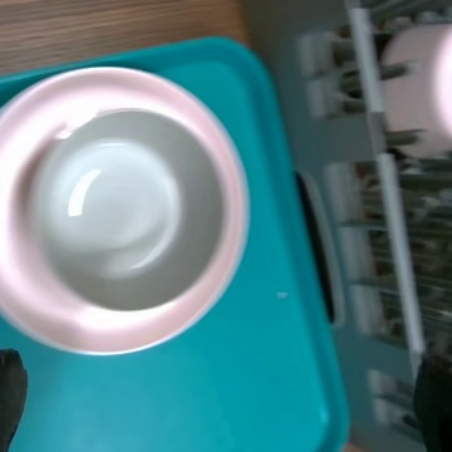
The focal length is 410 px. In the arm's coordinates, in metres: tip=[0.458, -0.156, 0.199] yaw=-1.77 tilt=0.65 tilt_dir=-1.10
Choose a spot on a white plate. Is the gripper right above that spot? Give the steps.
White plate: at (68, 322)
Spot straight below the gripper: (67, 261)
Gap right in the picture ≈ 0.001 m
Gap up in the picture ≈ -0.042 m
Picture right, in the arm's axes = (cos(yaw), sin(yaw)) = (cos(-1.77), sin(-1.77)) = (-0.198, -0.980)
Picture up, in the arm's axes = (-sin(yaw), cos(yaw)) = (0.980, -0.198)
Move = gap right · picture right + gap up · picture up = 0.001 · (-0.198, -0.980) + (-0.042) · (0.980, -0.198) = (-0.041, 0.007) m
Target = tip + move = (0.458, -0.156) + (-0.041, 0.007) = (0.417, -0.149) m
Distance to move = √((-0.041)² + 0.007²) = 0.042 m
Lined up (within 0.02 m)? 0.042 ≥ 0.02, so no
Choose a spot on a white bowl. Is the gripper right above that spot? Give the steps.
White bowl: at (104, 196)
Spot straight below the gripper: (67, 261)
Gap right in the picture ≈ 0.028 m
Gap up in the picture ≈ 0.040 m
Picture right, in the arm's axes = (cos(yaw), sin(yaw)) = (cos(-1.77), sin(-1.77)) = (-0.198, -0.980)
Picture up, in the arm's axes = (-sin(yaw), cos(yaw)) = (0.980, -0.198)
Move = gap right · picture right + gap up · picture up = 0.028 · (-0.198, -0.980) + 0.040 · (0.980, -0.198) = (0.034, -0.035) m
Target = tip + move = (0.458, -0.156) + (0.034, -0.035) = (0.492, -0.191) m
Distance to move = √(0.034² + (-0.035)²) = 0.049 m
Lined up (within 0.02 m)? 0.049 ≥ 0.02, so no
